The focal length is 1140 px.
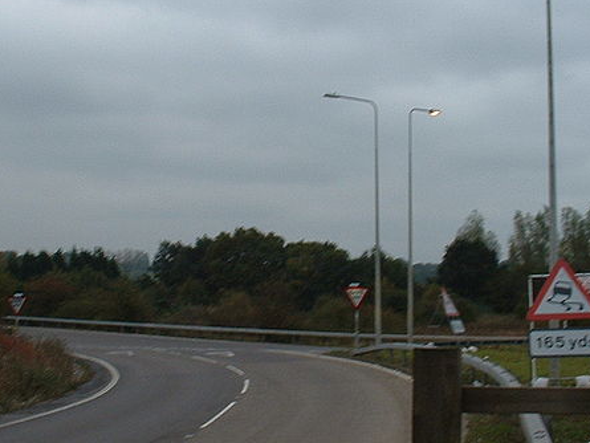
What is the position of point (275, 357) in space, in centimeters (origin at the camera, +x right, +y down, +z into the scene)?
(-78, 531, 4459)

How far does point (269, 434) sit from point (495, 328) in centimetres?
4697

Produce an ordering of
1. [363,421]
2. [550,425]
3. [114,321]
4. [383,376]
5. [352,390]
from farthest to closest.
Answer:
1. [114,321]
2. [383,376]
3. [352,390]
4. [363,421]
5. [550,425]

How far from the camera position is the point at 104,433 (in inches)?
798

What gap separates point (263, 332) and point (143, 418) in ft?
106

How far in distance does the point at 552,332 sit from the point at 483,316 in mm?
61305

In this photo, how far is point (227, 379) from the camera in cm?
3367

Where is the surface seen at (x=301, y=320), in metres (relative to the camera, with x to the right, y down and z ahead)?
(0.39, 5.81, 67.10)

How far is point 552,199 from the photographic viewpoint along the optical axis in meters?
22.5

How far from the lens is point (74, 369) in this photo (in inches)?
1460

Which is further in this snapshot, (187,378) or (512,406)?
(187,378)

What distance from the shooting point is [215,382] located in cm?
3270

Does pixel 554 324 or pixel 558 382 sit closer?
pixel 558 382

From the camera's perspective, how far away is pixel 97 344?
184 ft

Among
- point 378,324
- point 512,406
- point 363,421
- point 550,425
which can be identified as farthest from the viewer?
point 378,324

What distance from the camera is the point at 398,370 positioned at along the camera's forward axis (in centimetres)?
3664

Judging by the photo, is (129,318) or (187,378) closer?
(187,378)

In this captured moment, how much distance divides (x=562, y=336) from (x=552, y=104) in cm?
793

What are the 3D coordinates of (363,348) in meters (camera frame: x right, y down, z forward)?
(2.71, 4.98, 44.89)

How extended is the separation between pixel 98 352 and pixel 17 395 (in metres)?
21.1

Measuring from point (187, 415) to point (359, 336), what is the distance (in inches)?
960

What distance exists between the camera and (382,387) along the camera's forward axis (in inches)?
1172

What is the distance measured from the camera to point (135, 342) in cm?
5761
